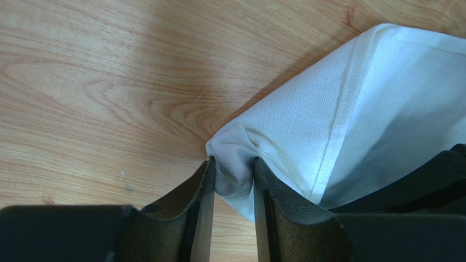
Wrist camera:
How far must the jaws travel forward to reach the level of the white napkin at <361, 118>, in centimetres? 3.4 cm
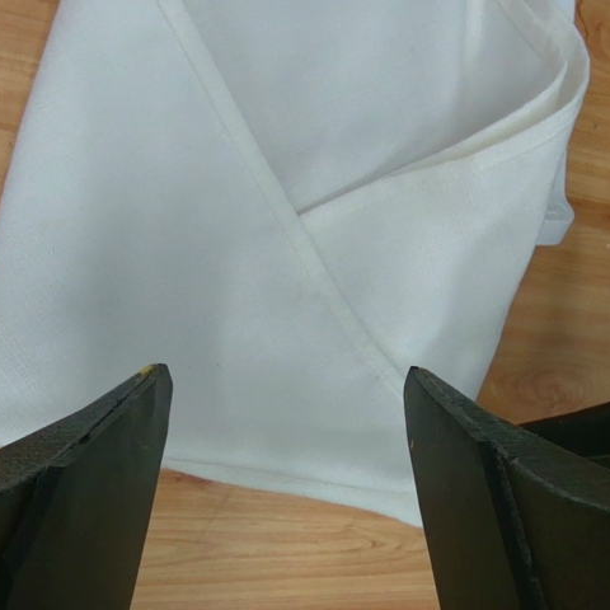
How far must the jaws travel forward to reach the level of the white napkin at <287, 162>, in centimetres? 12.0 cm
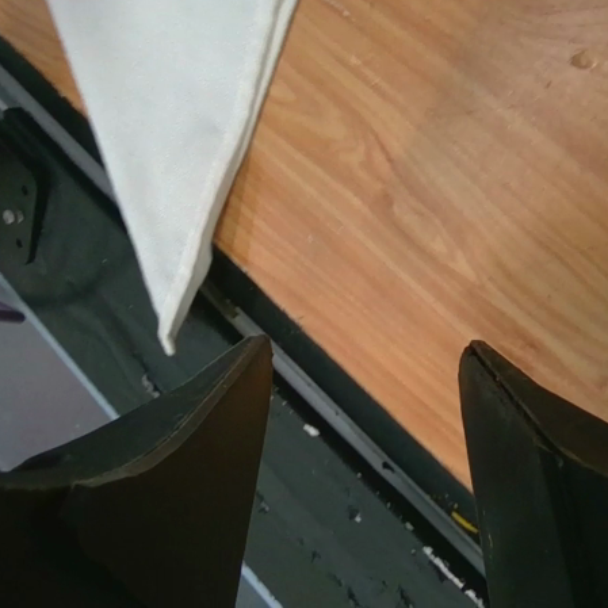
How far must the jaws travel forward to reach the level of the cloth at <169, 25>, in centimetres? 15.2 cm
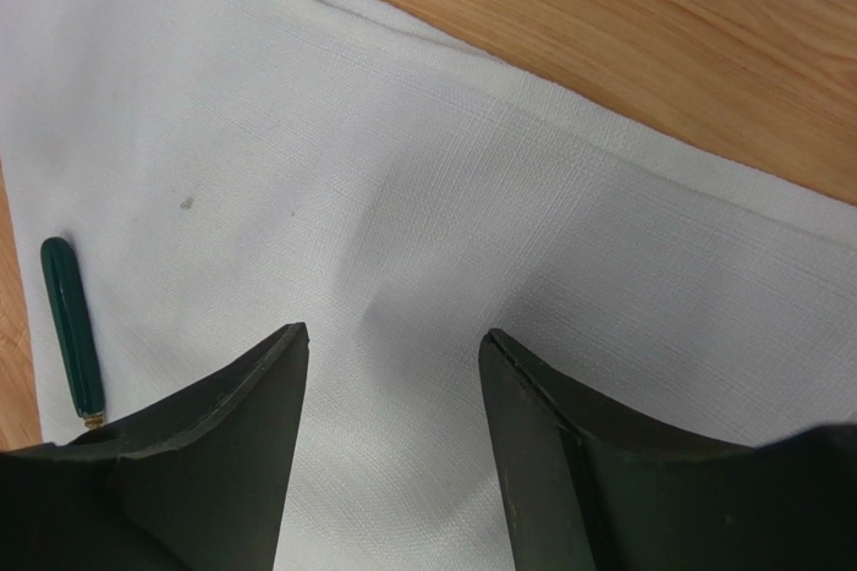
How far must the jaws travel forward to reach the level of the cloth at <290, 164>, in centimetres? 6.4 cm
